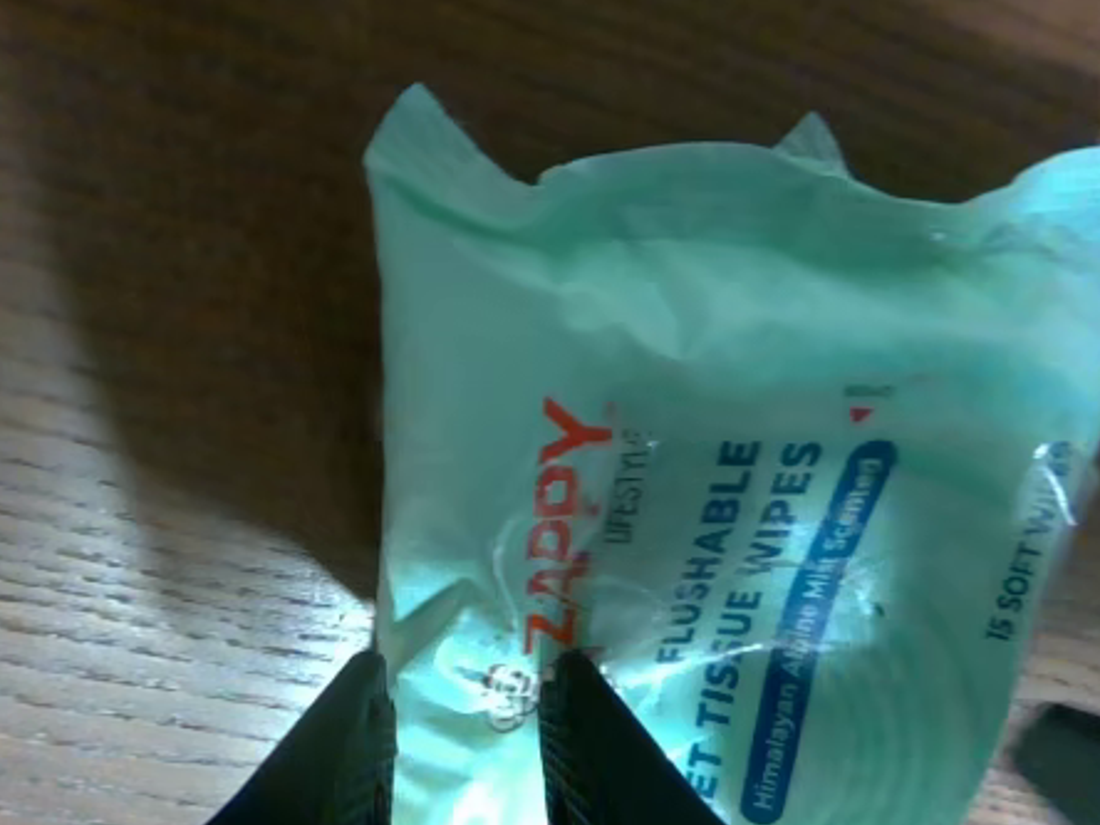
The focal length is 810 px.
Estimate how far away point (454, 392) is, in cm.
8.4
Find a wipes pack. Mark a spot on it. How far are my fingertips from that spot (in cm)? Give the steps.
Where the fingertips would meet: at (451, 697), depth ~ 9.5 cm
Wipes pack: at (759, 375), depth ~ 8.3 cm
Ahead = object depth - fingertip depth = 8.3 - 9.5 = -1.2 cm
Right of the fingertips ~ 3.2 cm
Down from the fingertips ~ -3.8 cm
Straight-line distance = sqrt(ahead**2 + right**2 + down**2) = sqrt((-1.2)**2 + 3.2**2 + (-3.8)**2) = 5.1 cm
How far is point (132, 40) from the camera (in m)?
0.080
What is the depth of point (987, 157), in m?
0.094
